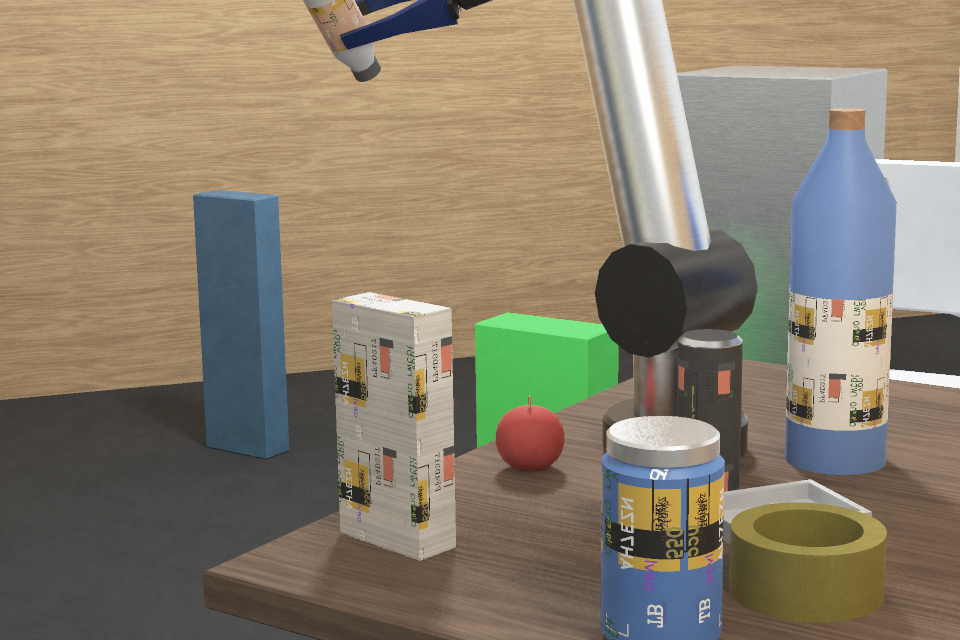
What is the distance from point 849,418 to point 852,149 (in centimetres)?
23.0

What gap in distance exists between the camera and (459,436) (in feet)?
13.61

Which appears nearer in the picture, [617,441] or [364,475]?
[617,441]

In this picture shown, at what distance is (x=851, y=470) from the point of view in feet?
4.48

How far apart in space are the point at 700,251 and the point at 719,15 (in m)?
3.80

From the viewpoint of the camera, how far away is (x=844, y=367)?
52.95 inches

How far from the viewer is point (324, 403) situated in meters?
4.49

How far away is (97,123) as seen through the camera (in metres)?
4.50

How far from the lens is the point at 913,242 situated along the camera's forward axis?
9.362ft

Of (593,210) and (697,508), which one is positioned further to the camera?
(593,210)

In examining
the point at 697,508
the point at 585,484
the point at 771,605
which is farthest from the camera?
the point at 585,484

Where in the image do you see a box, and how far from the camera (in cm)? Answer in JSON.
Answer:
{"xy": [395, 423], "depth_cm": 117.3}

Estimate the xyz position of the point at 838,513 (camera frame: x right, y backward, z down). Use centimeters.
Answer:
(25.7, -112.9, 13.9)

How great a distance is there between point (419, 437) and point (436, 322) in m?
0.09

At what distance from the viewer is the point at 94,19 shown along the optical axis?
14.580 feet

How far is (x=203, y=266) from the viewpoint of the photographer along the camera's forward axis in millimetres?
3966

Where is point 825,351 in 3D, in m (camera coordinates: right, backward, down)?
(0.295, -1.347, 0.027)

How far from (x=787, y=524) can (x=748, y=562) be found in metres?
0.07
